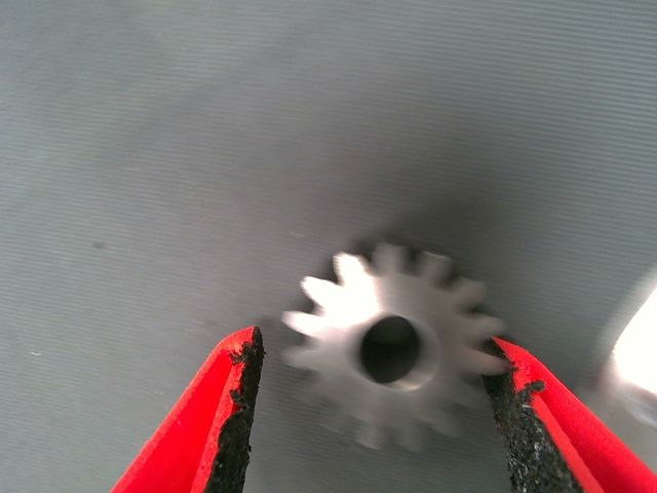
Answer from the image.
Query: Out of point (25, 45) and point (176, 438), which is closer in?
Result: That would be point (176, 438).
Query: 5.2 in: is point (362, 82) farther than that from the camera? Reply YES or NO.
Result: NO.
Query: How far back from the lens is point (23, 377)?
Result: Roughly 4.3 in from the viewpoint.
